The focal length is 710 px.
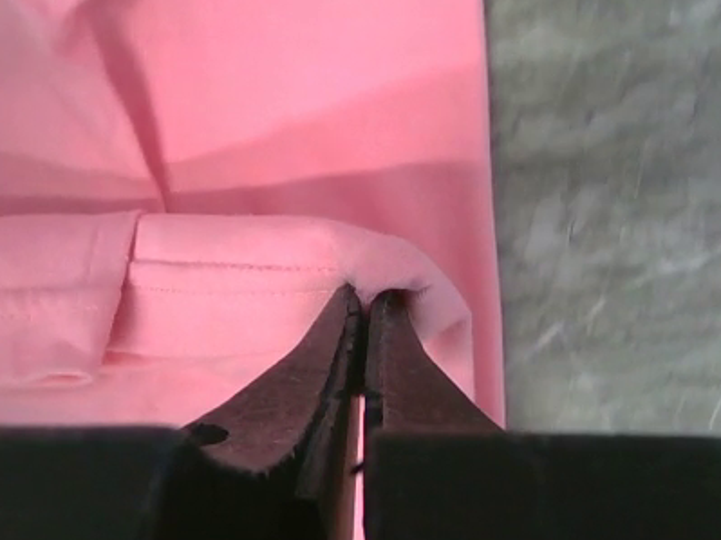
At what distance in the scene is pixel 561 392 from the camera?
0.743 ft

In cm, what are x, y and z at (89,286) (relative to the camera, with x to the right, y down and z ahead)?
(-6.4, 0.4, 17.0)

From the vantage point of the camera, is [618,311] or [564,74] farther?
[618,311]

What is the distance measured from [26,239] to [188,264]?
0.140 ft

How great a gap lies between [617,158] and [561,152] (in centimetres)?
1.6

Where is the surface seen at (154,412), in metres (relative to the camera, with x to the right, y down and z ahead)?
(-0.057, 0.040, 0.205)

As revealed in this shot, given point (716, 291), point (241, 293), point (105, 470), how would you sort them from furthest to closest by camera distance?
1. point (716, 291)
2. point (241, 293)
3. point (105, 470)

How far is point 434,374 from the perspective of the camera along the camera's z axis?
0.322 ft

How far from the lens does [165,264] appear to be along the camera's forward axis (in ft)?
0.542

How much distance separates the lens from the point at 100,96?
0.635 feet

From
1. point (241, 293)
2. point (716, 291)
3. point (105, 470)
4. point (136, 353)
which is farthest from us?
point (716, 291)

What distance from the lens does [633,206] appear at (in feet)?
0.656

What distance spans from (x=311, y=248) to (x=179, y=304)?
38 millimetres

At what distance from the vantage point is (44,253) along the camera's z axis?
0.563 ft

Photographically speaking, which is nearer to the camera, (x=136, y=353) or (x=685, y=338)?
(x=136, y=353)

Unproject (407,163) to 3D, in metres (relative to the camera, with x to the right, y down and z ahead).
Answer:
(0.013, -0.029, 0.193)

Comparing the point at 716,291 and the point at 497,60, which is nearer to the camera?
the point at 497,60

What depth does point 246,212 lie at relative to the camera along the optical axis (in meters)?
0.203

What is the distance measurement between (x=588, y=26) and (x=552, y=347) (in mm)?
97

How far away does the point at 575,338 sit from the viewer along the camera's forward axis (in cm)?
21.9

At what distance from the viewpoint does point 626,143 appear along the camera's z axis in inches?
7.59

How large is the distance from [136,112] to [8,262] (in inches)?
2.06

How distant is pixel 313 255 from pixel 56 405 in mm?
99
